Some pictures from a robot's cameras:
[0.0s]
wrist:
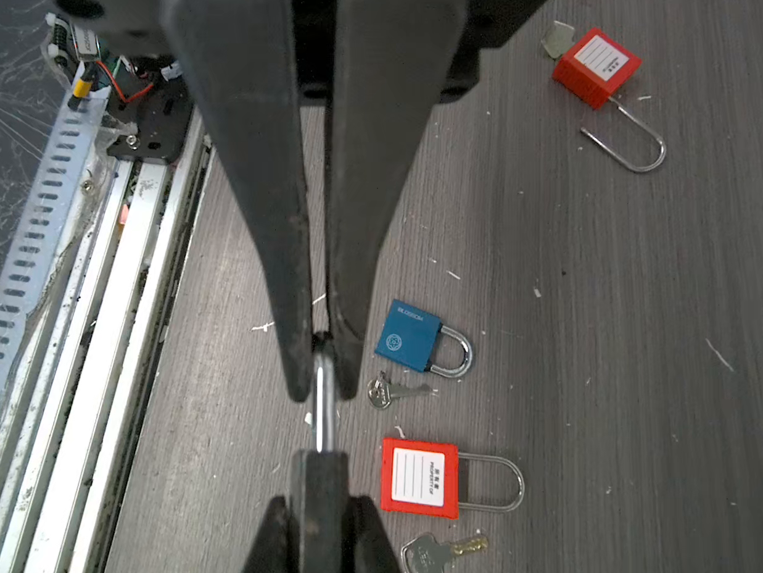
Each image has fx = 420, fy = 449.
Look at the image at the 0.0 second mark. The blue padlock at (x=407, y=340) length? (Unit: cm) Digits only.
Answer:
6.3
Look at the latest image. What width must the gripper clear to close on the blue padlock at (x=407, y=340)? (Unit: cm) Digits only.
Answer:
3.6
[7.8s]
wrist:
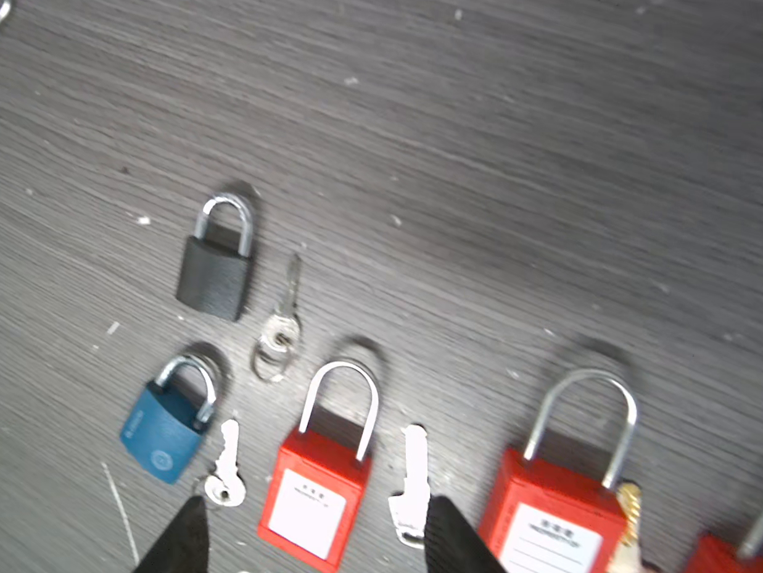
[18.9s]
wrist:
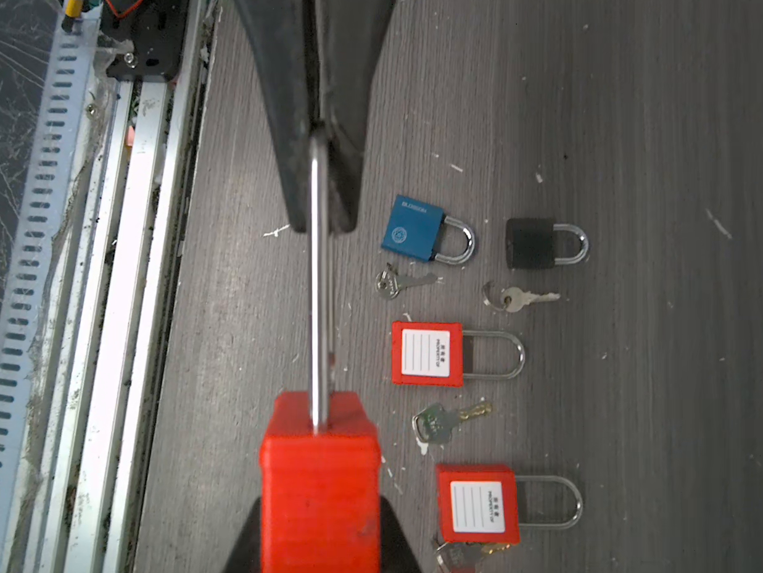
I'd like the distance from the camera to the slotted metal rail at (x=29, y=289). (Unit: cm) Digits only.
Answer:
32.7
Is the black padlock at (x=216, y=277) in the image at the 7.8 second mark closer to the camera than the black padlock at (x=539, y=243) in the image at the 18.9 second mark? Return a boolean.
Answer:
true
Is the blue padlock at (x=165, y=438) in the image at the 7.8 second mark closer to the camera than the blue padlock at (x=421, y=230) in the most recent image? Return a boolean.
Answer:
true
